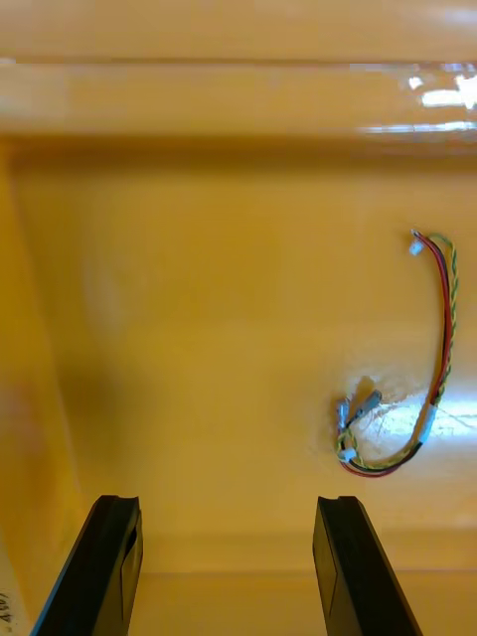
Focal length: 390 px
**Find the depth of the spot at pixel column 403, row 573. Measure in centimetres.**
26.6 centimetres

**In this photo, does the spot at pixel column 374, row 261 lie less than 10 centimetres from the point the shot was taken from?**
No

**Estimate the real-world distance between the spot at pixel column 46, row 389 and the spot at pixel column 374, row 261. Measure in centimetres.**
17.2 centimetres

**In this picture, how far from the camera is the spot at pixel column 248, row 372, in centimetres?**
20.0 centimetres

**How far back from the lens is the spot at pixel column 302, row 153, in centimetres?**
15.8 centimetres

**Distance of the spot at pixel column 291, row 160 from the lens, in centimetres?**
15.9 centimetres

